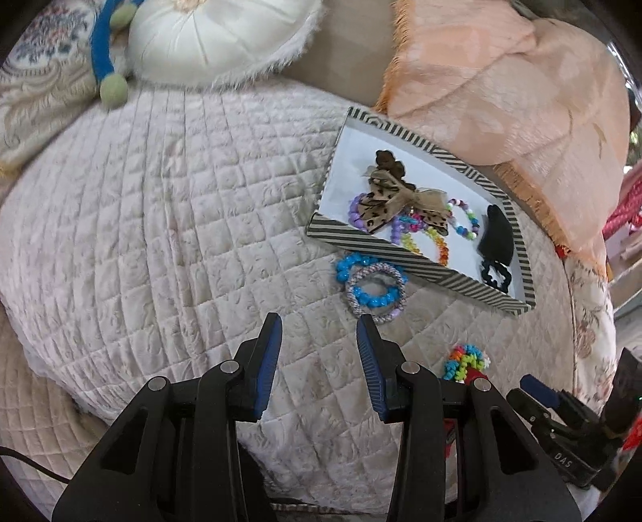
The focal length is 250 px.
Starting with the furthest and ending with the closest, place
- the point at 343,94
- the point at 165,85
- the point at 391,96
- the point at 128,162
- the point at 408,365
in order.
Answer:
1. the point at 343,94
2. the point at 391,96
3. the point at 165,85
4. the point at 128,162
5. the point at 408,365

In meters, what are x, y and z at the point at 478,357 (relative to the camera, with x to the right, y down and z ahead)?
(0.171, 0.100, 0.210)

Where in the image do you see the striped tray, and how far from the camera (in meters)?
(405, 261), 0.225 meters

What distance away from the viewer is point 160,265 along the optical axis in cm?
17.8

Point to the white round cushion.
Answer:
[209, 36]

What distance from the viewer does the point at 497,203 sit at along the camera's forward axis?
0.366 metres

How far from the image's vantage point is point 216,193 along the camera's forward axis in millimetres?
227

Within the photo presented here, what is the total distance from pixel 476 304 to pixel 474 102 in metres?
0.374

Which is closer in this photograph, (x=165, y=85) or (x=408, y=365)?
(x=408, y=365)

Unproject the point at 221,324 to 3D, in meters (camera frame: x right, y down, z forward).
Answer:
(-0.073, 0.046, 0.174)

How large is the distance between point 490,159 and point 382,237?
0.355 meters

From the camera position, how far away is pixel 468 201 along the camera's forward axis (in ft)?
1.130

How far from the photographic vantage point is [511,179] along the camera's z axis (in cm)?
38.8

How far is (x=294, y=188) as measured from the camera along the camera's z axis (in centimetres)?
25.7

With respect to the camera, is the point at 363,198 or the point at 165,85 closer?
the point at 363,198

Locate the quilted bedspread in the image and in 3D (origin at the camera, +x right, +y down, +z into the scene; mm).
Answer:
[168, 224], at (-136, -36, 196)

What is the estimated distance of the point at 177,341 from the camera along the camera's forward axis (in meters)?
0.160

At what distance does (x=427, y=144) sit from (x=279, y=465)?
1.431 ft

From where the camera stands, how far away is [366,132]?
0.336 m
